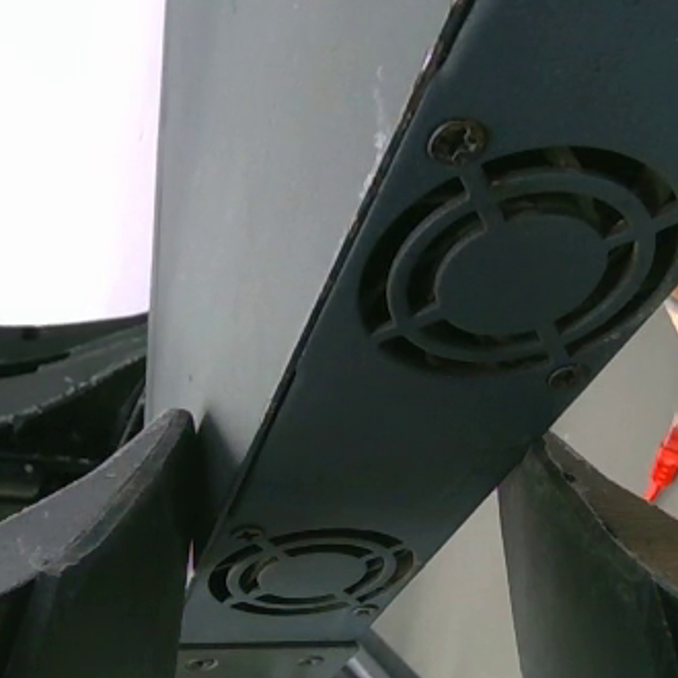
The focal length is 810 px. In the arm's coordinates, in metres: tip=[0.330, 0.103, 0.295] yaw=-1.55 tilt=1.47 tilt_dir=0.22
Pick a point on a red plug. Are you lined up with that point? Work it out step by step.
Red plug: at (670, 457)
Where the gripper would land if lowered straight down: (355, 424)
Offset right in the picture ~ -0.183 m (measured in the arm's xy plane; from this camera angle, the point appears right of the landing spot)
Offset up in the picture ~ 0.085 m (measured in the arm's xy plane; from this camera angle, the point appears below the landing spot)
Picture right, in the arm's axes = (cos(yaw), sin(yaw)) = (cos(-1.55), sin(-1.55)) = (0.021, -1.000)
Picture up, in the arm's axes = (-sin(yaw), cos(yaw)) = (1.000, 0.021)
Move = offset right * picture right + offset up * picture up = -0.183 * (0.021, -1.000) + 0.085 * (1.000, 0.021) = (0.081, 0.185) m
Goal = tip + move = (0.330, 0.103) + (0.081, 0.185) = (0.411, 0.288) m
Distance to move = sqrt(0.081**2 + 0.185**2) = 0.202 m
Lined up (within 0.02 m)? 0.202 >= 0.02, so no
